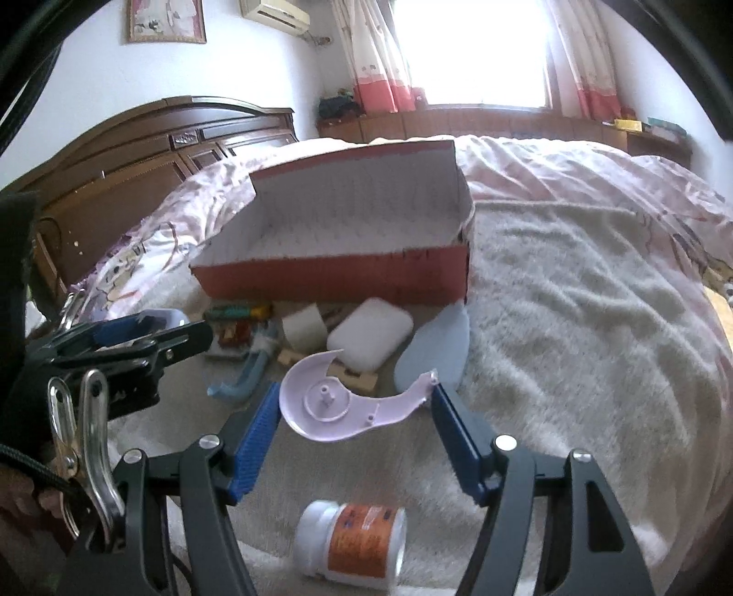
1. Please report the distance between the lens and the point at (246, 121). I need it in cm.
132.9
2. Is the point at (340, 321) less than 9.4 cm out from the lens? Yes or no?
No.
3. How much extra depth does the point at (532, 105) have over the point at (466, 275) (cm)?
152.7
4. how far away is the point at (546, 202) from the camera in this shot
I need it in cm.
27.1
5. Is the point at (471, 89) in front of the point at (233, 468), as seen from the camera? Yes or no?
No.
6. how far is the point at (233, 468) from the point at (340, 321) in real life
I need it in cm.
15.0
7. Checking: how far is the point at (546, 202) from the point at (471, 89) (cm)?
271.1
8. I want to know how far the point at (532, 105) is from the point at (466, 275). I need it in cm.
298.4
